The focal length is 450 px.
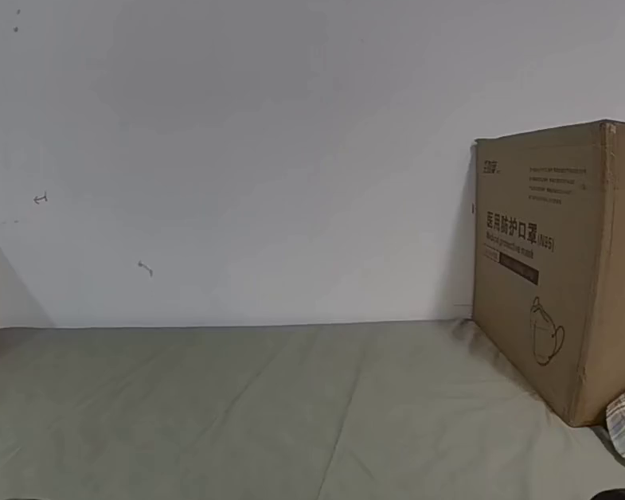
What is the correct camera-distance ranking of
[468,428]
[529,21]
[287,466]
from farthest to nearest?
1. [529,21]
2. [468,428]
3. [287,466]

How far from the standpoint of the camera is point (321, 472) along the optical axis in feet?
1.902

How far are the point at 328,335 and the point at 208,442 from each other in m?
0.515

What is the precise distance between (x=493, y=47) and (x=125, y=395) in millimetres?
1236

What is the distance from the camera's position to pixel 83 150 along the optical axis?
1.180m

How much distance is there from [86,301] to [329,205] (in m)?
0.777

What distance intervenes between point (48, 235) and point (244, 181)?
2.069 ft

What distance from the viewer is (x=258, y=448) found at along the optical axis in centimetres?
64.4

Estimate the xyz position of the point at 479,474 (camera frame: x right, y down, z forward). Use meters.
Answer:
(0.229, 0.308, 0.543)

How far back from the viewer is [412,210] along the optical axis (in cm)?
119.2

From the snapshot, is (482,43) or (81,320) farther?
(81,320)

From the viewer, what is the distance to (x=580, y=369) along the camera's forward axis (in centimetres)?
63.2

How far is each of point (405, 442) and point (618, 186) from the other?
1.653ft

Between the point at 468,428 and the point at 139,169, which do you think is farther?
the point at 139,169

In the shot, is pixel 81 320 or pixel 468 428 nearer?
pixel 468 428

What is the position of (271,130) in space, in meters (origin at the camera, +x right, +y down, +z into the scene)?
(-0.108, -0.316, 1.164)

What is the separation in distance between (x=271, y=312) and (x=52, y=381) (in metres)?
0.609

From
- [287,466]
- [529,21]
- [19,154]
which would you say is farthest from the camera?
[19,154]

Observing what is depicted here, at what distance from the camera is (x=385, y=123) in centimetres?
115.3

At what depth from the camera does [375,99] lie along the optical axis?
1.142 m

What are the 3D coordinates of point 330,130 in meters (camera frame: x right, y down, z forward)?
(0.044, -0.314, 1.160)

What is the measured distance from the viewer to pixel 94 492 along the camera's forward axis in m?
0.519

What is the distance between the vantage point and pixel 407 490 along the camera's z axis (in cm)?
53.0
